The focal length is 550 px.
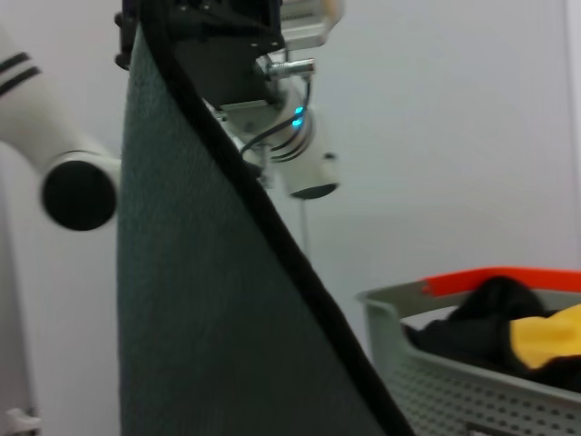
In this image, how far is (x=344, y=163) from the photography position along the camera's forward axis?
75.0 centimetres

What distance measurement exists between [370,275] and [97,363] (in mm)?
386

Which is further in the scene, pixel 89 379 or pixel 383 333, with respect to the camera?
pixel 89 379

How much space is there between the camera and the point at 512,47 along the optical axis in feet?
2.52

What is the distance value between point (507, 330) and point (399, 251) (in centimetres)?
28.2

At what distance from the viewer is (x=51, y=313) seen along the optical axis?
727 millimetres

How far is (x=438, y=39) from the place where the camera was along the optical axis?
754 millimetres

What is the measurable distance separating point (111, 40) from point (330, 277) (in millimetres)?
422

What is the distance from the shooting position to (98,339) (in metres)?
0.73

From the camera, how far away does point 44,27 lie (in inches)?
27.45

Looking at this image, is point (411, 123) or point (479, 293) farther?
point (411, 123)

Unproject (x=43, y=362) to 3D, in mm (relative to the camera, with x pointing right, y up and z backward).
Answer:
(-334, -189, -732)

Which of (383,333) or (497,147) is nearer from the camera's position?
(383,333)

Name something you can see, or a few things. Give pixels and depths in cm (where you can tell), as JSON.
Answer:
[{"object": "yellow cloth", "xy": [548, 331], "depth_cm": 48.6}, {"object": "black cloth", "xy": [471, 318]}]

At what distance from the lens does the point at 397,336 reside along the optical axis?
19.10 inches

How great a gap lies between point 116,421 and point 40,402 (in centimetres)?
10.3

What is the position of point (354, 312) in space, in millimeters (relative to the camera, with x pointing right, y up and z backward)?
(81, -130, -766)

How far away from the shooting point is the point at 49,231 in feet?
2.36
